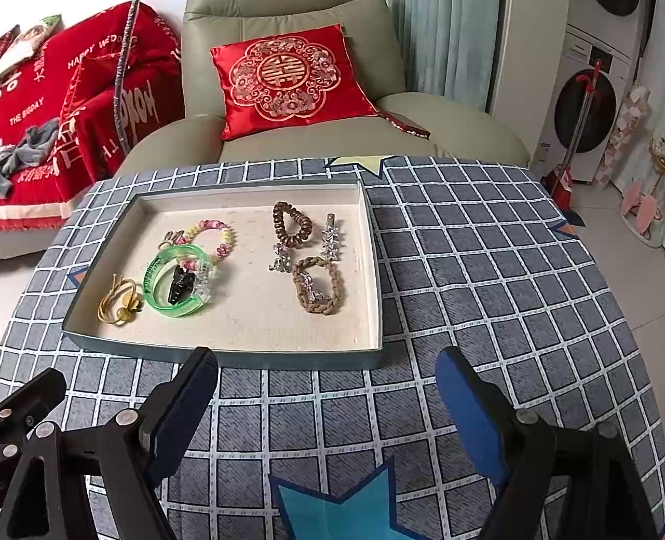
closer one (point (x=369, y=239), point (x=338, y=450)):
Point (x=338, y=450)
closer to viewer point (x=252, y=178) vs point (x=402, y=523):
Point (x=402, y=523)
point (x=442, y=482) z-depth:
17.9 centimetres
depth reading for point (x=335, y=305):
27.9 centimetres
viewer distance to point (x=173, y=163):
59.5 centimetres
